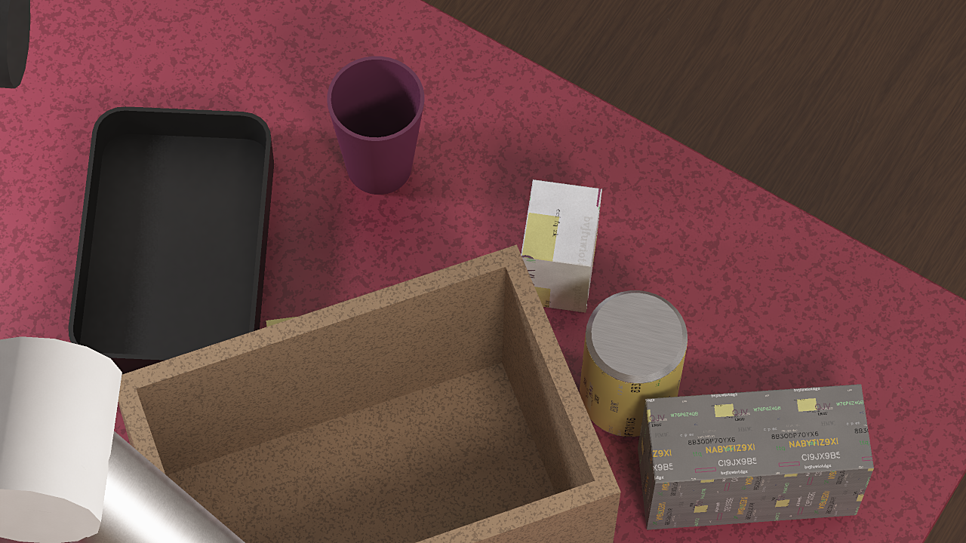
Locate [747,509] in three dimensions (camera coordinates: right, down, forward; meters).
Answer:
(0.194, 0.175, 1.992)

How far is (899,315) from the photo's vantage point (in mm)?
2094

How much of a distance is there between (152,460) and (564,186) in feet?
1.30

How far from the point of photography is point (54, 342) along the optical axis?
48.29 inches

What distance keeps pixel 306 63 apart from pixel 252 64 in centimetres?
4.3

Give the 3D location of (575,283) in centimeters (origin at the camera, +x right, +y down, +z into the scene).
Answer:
(7.0, 0.9, 204.9)

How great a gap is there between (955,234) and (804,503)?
1066 millimetres

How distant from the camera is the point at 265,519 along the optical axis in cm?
201.3

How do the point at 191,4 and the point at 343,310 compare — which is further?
the point at 191,4

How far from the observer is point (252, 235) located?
211.5 centimetres

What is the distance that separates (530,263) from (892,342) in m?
0.29

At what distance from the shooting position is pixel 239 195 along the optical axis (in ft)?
6.99

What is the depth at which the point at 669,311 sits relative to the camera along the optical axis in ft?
6.47

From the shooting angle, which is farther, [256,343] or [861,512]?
[861,512]

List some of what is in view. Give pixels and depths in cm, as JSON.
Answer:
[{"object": "box", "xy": [754, 456], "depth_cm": 193.8}, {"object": "can", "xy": [631, 359], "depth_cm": 195.5}]

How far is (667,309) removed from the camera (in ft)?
6.47

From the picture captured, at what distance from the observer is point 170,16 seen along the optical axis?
2.20m

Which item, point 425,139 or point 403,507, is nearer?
point 403,507
